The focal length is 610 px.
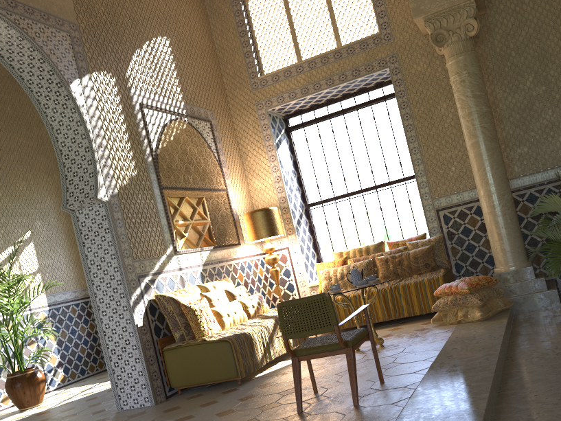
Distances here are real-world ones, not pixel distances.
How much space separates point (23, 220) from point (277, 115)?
20.9 feet

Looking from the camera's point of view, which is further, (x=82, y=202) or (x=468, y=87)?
(x=468, y=87)

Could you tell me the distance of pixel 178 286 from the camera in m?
10.2

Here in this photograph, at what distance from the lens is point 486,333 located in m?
8.31

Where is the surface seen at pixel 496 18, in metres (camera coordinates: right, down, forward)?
(4.11, -3.64, 11.69)

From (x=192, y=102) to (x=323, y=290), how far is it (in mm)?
4592

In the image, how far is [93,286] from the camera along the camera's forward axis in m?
9.25

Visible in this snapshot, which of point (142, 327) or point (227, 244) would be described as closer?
point (142, 327)

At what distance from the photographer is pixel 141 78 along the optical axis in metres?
10.9

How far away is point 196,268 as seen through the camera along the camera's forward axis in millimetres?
10910

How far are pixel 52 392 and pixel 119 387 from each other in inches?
211

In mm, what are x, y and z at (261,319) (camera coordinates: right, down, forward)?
(-332, 1885, 10411)

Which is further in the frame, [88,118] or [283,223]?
[283,223]

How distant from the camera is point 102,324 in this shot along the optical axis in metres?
9.19

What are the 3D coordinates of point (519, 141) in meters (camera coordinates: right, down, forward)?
(4.54, -1.31, 11.53)

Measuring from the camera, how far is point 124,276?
29.5ft

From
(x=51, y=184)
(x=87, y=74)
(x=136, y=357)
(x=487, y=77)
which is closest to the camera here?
(x=136, y=357)

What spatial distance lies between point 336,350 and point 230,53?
30.0 feet

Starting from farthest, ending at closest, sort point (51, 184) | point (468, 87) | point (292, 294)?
1. point (51, 184)
2. point (292, 294)
3. point (468, 87)

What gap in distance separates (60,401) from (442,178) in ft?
28.5

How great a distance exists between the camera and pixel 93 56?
32.1 ft

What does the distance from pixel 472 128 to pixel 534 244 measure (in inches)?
101

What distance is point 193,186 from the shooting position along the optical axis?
11.6 metres
